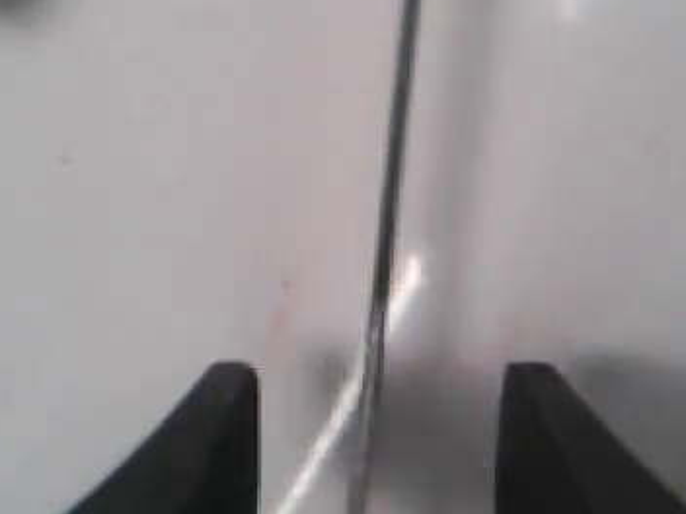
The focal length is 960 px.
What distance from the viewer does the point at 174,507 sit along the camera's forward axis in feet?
0.280

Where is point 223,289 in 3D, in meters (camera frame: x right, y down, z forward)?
(-0.016, 0.004, 0.131)

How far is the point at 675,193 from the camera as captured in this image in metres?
0.116

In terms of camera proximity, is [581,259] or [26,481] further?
[26,481]

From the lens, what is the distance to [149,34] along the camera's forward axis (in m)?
0.114

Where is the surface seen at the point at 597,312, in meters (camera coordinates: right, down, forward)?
(0.033, 0.007, 0.125)

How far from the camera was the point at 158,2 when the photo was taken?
0.112 meters

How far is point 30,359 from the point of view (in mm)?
141

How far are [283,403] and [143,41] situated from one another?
5.5cm

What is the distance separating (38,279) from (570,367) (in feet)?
0.239

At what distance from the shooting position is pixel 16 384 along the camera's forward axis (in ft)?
0.471

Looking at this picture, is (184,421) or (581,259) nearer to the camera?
(184,421)

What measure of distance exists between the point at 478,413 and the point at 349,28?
0.058 meters

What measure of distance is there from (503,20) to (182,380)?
68 millimetres

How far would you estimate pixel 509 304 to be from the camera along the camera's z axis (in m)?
0.126

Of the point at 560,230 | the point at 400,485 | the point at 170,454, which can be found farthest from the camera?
the point at 400,485

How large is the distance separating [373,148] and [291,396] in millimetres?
40

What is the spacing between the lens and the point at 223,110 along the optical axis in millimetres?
117

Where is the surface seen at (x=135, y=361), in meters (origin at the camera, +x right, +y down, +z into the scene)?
(-0.029, 0.014, 0.139)

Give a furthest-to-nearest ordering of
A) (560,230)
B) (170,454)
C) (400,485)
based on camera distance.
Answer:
(400,485) → (560,230) → (170,454)

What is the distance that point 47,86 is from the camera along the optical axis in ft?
0.390

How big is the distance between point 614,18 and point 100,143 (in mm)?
65

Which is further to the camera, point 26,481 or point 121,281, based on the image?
point 26,481
